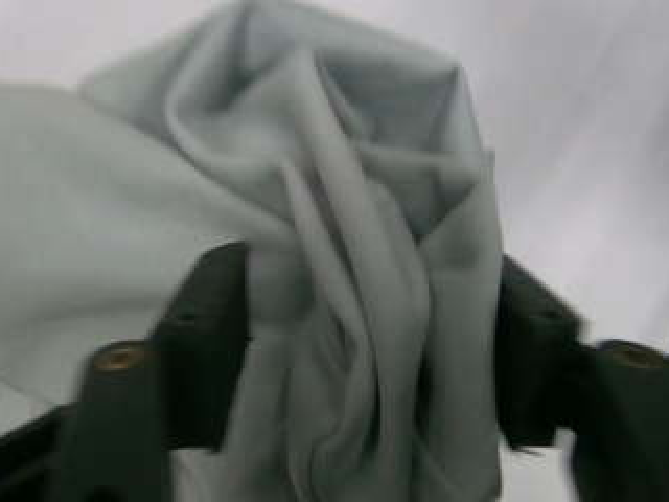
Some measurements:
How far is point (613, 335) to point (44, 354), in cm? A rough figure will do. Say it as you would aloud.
twenty-seven centimetres
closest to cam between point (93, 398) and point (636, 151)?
point (93, 398)
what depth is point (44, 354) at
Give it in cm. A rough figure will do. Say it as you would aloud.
eighteen centimetres
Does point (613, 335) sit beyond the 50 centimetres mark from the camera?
no
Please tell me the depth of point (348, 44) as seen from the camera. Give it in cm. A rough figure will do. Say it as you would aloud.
fourteen centimetres
